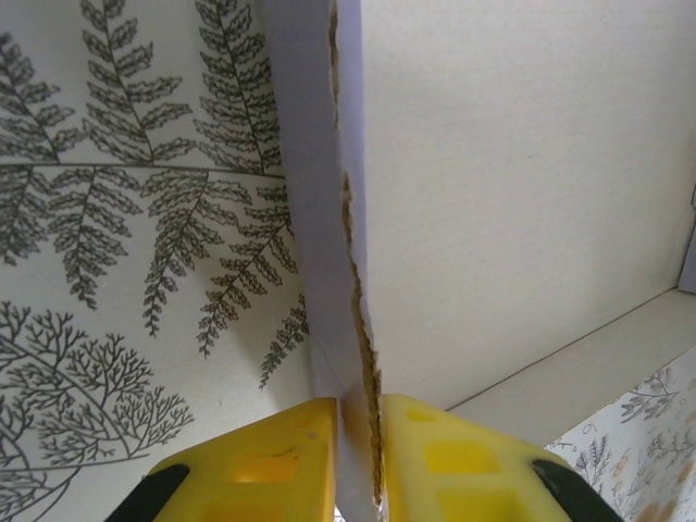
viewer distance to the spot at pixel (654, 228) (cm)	18.0
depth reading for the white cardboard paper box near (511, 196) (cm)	12.9
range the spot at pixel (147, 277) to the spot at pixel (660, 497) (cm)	39.1
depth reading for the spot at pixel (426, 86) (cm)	10.3
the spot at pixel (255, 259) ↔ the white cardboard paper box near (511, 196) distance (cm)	8.1
